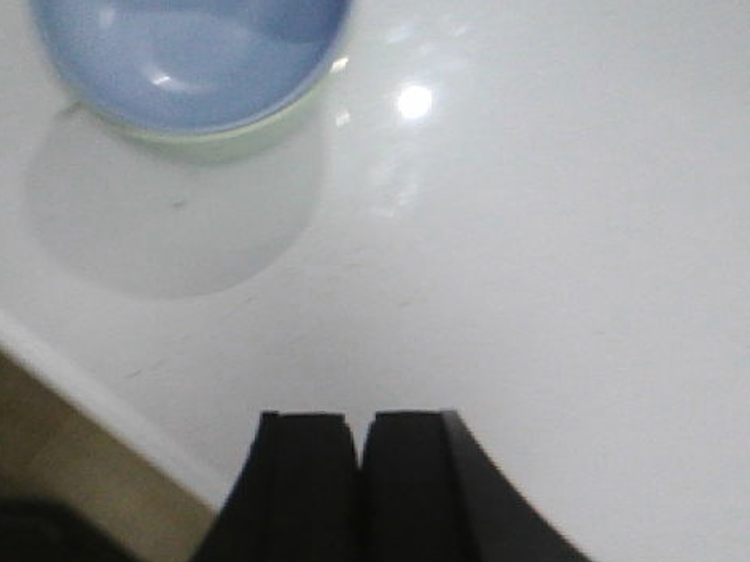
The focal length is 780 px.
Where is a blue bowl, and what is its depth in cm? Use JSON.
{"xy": [191, 5], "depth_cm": 39.7}
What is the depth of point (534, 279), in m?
0.362
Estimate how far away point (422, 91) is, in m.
0.396
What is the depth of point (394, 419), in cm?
11.4
